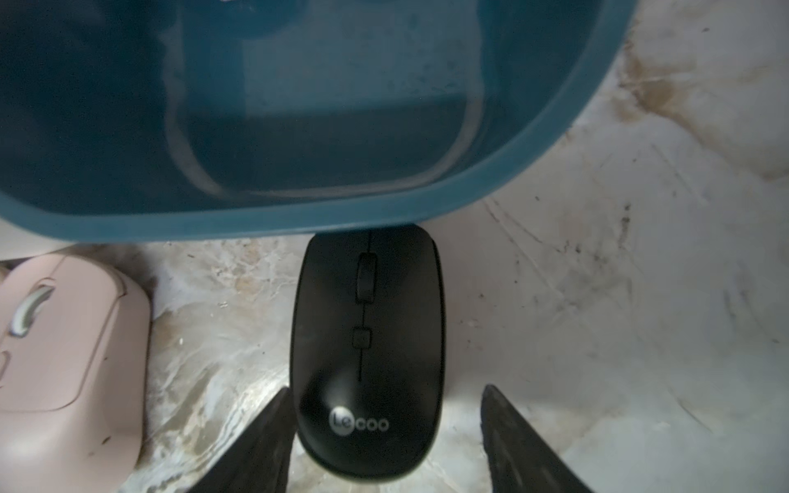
The gripper's remaining advance to be level with the black mouse at [367, 341] is 0.3 inches.
Looking through the wrist camera, the vertical separation between the gripper's forward line and the black mouse at [367, 341] is 0.7 inches up.
The lateral shift required before the jaws line up with the black mouse at [367, 341] is 0.3 inches to the left.
